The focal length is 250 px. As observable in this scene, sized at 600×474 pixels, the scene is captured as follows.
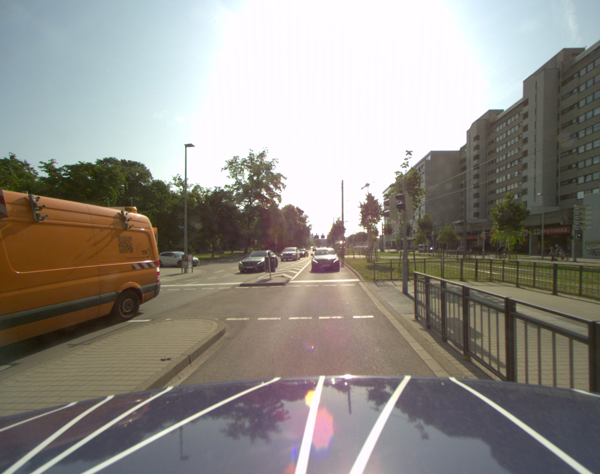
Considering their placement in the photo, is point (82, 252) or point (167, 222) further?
point (167, 222)

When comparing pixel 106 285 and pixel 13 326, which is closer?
pixel 13 326

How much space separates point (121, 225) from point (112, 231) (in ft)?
0.84

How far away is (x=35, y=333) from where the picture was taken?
4.27 meters

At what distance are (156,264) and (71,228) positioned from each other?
228 cm

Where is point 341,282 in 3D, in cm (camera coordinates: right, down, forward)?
(195, 211, 1141)

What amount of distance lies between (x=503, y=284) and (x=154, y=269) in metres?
11.8

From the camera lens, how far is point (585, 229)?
29.7 metres

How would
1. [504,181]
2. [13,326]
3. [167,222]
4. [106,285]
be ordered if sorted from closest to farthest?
[13,326]
[106,285]
[167,222]
[504,181]

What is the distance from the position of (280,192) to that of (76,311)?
50342mm

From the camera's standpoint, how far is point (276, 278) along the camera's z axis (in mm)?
13931

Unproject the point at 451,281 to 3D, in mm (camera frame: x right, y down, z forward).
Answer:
(6224, 1825, 9742)

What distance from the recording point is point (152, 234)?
290 inches

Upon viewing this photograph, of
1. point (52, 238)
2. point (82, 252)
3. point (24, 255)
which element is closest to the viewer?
point (24, 255)

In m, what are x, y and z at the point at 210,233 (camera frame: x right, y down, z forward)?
(-14.29, -0.41, 42.92)

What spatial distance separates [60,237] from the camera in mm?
4854

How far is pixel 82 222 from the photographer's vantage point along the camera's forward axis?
17.4 feet

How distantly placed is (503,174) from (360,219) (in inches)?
2512

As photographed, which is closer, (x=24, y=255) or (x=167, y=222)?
(x=24, y=255)

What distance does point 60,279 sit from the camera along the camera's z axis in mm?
4688

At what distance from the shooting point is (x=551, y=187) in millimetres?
46873

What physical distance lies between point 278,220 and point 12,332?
156ft

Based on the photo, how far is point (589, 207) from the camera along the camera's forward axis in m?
25.5
